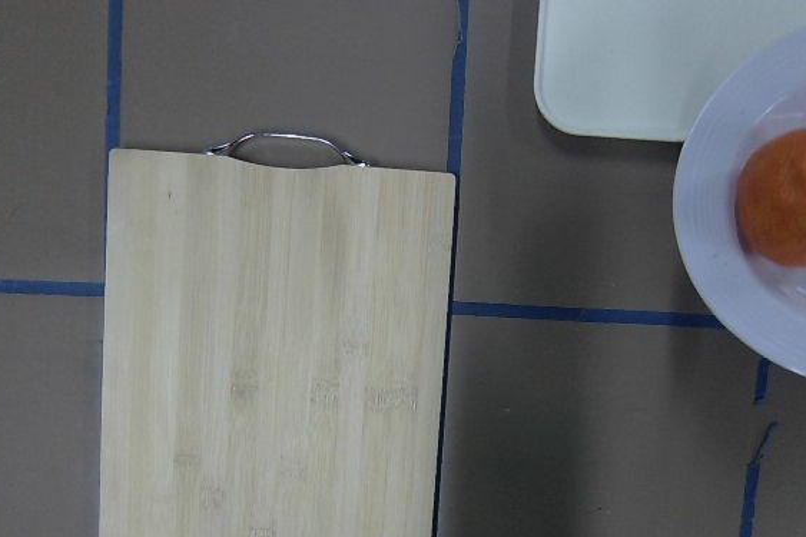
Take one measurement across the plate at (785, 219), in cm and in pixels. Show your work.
True span ≈ 19.3 cm
Edges: (785, 37), (785, 367)
Span in pixels = 367 - 37 = 330 px
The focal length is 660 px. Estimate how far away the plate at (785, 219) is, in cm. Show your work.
Depth = focal length * true span / span in pixels = 660 * 19.3 / 330 = 38.6 cm
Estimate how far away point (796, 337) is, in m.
0.404
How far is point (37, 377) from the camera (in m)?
0.477
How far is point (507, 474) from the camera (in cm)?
49.4
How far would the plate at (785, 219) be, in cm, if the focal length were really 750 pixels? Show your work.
Depth = focal length * true span / span in pixels = 750 * 19.3 / 330 = 43.9 cm
